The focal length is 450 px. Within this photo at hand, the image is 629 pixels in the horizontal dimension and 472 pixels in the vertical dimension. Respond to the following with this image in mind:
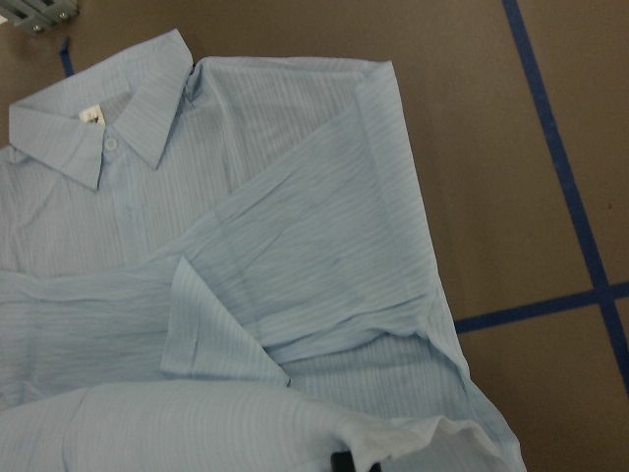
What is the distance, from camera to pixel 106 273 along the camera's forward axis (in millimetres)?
421

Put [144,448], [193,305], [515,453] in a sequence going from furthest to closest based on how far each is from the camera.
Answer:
[193,305]
[515,453]
[144,448]

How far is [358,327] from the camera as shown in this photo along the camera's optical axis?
13.75 inches

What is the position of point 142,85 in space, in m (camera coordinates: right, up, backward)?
(-0.161, 0.139, -0.424)

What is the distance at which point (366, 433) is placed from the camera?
173 millimetres

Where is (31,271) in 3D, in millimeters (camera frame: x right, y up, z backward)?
(-278, -37, -445)

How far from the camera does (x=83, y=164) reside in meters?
0.44

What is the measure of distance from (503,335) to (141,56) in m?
0.40

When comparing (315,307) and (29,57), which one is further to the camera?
(29,57)

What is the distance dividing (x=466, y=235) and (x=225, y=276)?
7.85 inches

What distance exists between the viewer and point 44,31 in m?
0.46

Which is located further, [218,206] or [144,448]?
[218,206]

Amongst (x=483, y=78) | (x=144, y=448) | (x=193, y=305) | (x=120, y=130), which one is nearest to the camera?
(x=144, y=448)

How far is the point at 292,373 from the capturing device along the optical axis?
1.202 feet

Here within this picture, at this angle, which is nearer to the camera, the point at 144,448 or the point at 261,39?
the point at 144,448

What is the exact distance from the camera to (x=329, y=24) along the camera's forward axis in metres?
0.39

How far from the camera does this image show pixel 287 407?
20.9 cm

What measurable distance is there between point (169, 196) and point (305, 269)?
145 millimetres

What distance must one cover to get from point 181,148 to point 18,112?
191 millimetres

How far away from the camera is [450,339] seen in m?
0.33

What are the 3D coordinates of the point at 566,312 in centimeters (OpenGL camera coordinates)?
(17.6, -5.4, -31.8)

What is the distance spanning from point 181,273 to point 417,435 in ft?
0.88

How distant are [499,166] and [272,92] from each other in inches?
7.72
